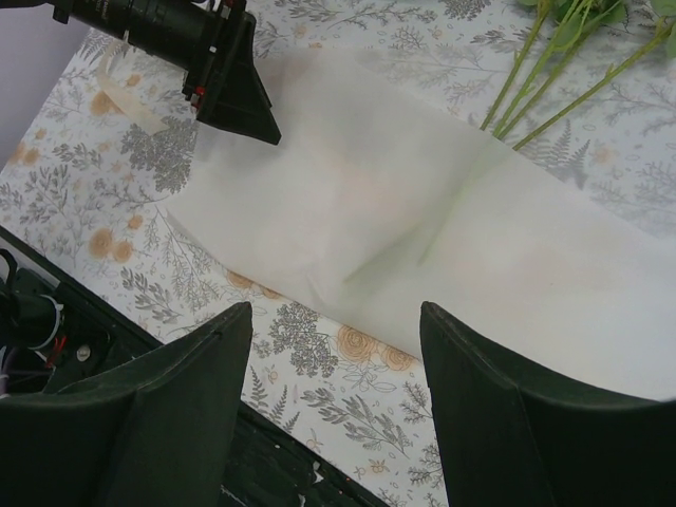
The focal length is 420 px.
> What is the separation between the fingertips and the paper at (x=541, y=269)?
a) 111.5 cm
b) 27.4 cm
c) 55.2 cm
b)
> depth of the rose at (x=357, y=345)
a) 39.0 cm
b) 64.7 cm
a)
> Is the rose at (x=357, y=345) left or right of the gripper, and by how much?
1.9 cm to the right.
